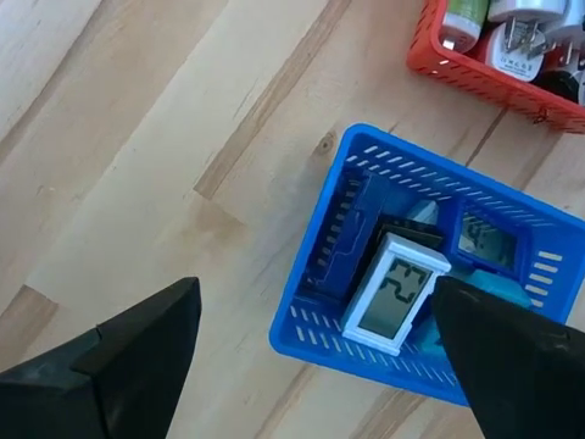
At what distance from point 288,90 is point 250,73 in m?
0.024

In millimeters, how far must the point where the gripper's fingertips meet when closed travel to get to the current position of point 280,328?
82

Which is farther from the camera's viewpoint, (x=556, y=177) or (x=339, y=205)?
(x=556, y=177)

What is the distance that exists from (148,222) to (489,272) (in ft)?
0.654

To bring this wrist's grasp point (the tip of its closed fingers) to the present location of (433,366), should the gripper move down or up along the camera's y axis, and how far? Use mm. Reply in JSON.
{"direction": "down", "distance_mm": 65}

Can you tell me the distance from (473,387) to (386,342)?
13.8 cm

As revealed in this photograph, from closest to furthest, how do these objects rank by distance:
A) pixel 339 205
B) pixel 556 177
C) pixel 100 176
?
pixel 339 205, pixel 100 176, pixel 556 177

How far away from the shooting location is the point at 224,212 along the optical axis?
0.231 metres

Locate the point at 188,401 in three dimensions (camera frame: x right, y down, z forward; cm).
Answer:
(-6.4, 11.1, 23.8)

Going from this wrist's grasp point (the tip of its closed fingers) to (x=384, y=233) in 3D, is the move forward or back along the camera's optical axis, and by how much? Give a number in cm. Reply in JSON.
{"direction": "forward", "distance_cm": 10.6}

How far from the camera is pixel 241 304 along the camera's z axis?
0.238m

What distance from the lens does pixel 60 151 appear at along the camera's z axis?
211mm

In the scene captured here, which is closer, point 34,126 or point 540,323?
point 540,323

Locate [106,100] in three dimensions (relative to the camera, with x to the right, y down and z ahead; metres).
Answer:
(-0.102, -0.065, 0.213)

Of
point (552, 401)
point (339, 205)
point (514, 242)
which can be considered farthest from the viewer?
point (514, 242)

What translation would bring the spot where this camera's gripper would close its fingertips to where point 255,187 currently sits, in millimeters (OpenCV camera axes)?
(-30, -39, 124)

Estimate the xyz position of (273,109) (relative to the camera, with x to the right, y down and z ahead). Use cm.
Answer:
(-1.1, -6.4, 23.1)

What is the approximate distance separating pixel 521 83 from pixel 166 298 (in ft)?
0.654

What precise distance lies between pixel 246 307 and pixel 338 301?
0.182 ft

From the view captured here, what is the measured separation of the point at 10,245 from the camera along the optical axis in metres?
0.210

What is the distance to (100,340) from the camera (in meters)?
0.067

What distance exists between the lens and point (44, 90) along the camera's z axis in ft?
0.677

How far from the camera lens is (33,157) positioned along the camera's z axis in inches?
8.20

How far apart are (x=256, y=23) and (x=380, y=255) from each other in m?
0.148

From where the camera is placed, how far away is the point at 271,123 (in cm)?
23.2

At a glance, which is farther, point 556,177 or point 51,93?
point 556,177

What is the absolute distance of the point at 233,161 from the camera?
0.230 m
